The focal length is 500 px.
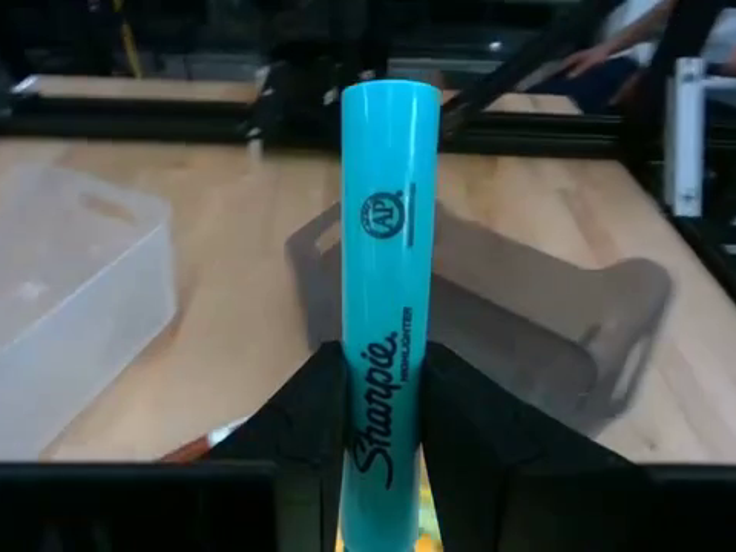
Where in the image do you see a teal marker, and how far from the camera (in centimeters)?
(387, 262), 8.7 centimeters

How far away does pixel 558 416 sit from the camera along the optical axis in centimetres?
30.9

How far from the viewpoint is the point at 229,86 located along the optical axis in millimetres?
639

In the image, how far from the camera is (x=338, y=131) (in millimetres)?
524

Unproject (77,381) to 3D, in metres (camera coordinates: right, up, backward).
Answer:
(-0.166, -0.060, -0.271)

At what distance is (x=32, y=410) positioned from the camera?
0.247 meters

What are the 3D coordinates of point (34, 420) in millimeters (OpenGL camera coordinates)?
(-177, -77, -250)

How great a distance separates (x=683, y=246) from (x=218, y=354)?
1.341 ft

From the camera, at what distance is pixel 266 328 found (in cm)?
34.7

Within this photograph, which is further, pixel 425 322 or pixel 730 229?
pixel 730 229

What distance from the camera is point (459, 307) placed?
373 mm

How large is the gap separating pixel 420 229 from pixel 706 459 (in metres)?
0.304

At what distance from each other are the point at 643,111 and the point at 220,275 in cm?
46.0

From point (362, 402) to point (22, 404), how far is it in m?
0.231

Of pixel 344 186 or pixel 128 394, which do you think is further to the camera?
pixel 128 394

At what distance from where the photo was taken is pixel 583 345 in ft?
1.142

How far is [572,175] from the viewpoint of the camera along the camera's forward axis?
21.15 inches

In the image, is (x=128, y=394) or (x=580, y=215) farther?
(x=580, y=215)
